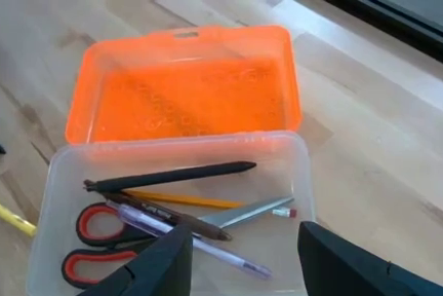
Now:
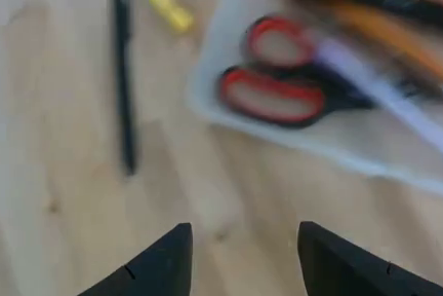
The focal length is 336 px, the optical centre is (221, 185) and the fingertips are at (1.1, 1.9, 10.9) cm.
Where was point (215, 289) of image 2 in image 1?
out of view
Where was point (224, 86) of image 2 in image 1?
[69, 270]
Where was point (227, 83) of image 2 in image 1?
[71, 266]
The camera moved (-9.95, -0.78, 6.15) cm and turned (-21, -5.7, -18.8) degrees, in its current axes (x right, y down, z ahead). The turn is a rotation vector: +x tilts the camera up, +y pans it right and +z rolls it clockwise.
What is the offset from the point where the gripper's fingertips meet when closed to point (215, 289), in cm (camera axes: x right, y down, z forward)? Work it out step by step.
In image 1: out of view, so can't triangulate
Estimated depth ≈ 21.6 cm
Right of the camera = (x − centre x) × depth / focal length = (215 − 221) × 21.6 / 336 = -0.4 cm
Down from the camera = (y − centre y) × depth / focal length = (289 − 185) × 21.6 / 336 = 6.7 cm
From the fingertips = (right, down, depth) − fingertips = (-0.4, 6.7, 21.6) − (1.1, 1.9, 10.9) = (-1.5, 4.8, 10.7) cm
Between the fingers? no
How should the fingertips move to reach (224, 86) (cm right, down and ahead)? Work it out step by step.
In image 1: (69, 270)
Lens distortion: small
Corrected for the turn = (69, 270) rotated by (21, 5.7, 18.8) degrees = (109, 100)
Parallax in x = 109 − 224 = -115 px
Pixels from centre = 109 − 221 = -112 px
Depth = (focal length × move right − pixels from centre × move ahead) / parallax = (336 × (-9.95) − (-112) × 6.15) / (-115) = (-3343.2 − (-688.8)) / (-115) = -2654.4 / (-115) = 23.1 cm
Right of the camera = (x − centre x) × depth / focal length = (224 − 221) × 23.1 / 336 = 0.2 cm
Down from the camera = (y − centre y) × depth / focal length = (86 − 185) × 23.1 / 336 = -6.8 cm
From the fingertips = (right, down, depth) − fingertips = (0.2, -6.8, 23.1) − (1.1, 1.9, 10.9) = (-0.9, -8.7, 12.2) cm
Between the fingers? no
